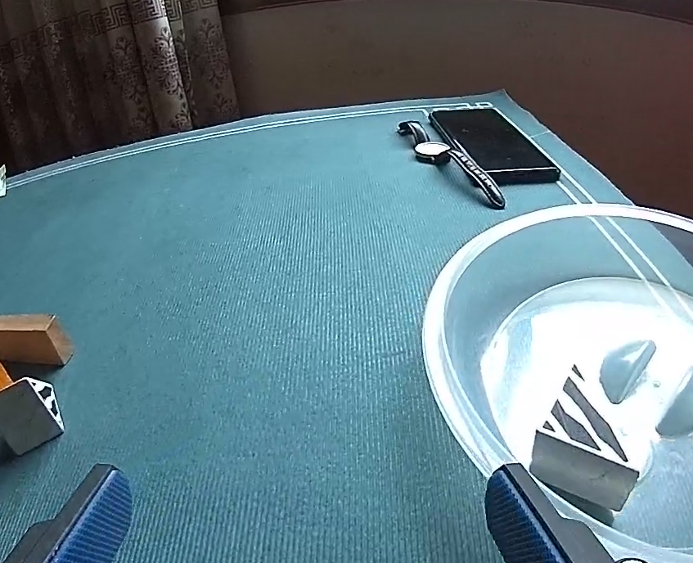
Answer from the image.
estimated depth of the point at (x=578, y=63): 60 cm
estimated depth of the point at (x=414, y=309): 27 cm
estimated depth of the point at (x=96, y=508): 9 cm
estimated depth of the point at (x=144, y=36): 83 cm
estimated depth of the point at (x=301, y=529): 17 cm
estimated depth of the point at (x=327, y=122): 53 cm
